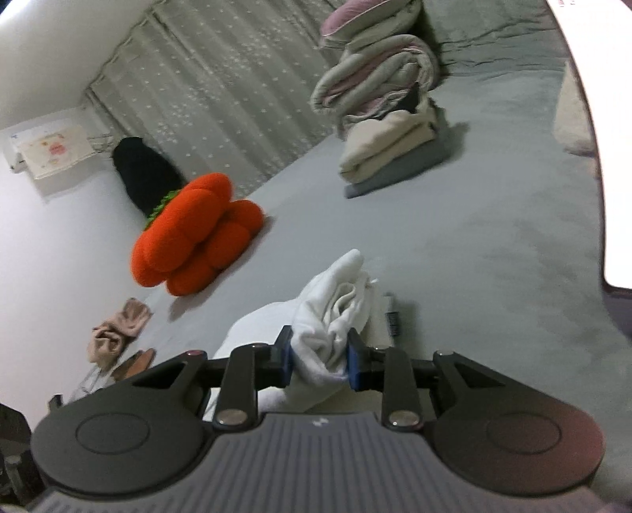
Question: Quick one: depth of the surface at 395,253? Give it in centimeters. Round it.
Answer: 28 cm.

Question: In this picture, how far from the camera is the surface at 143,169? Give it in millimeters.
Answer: 1988 mm.

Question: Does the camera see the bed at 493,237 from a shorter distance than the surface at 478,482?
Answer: Nope.

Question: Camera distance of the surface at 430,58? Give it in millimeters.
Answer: 787 mm.

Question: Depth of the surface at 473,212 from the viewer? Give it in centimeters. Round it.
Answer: 25 cm.

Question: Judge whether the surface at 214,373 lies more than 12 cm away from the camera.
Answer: Nope.

